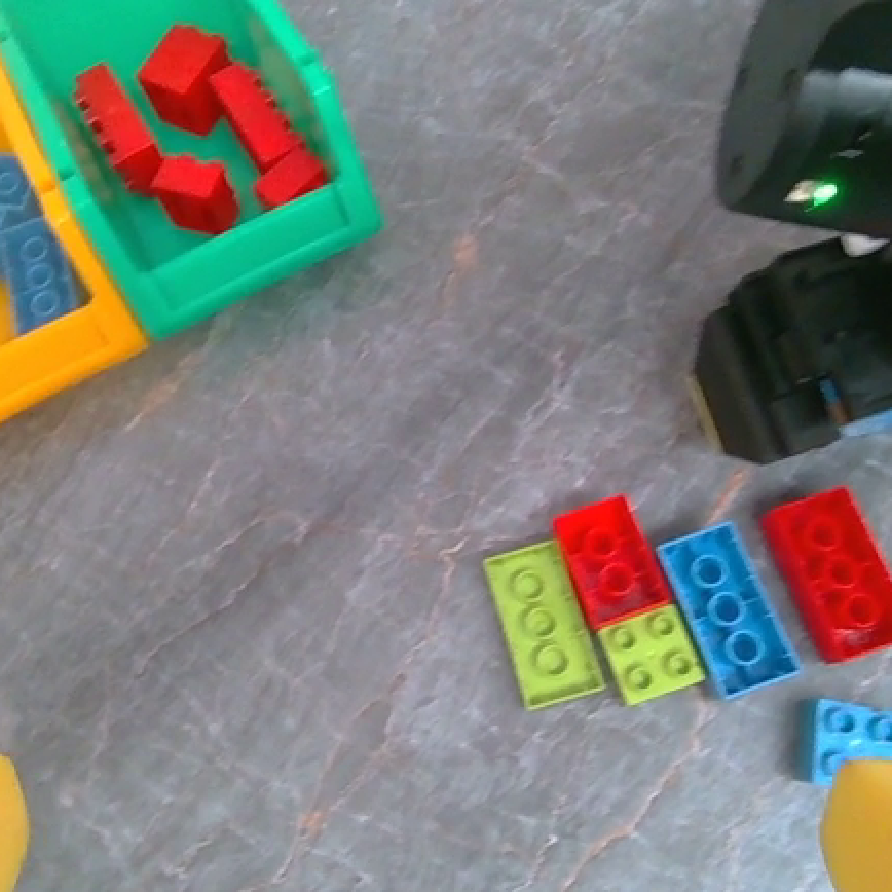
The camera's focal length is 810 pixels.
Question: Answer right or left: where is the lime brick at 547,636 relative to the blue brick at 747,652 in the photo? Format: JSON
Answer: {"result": "left"}

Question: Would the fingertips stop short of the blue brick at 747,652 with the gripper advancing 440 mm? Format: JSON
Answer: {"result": false}

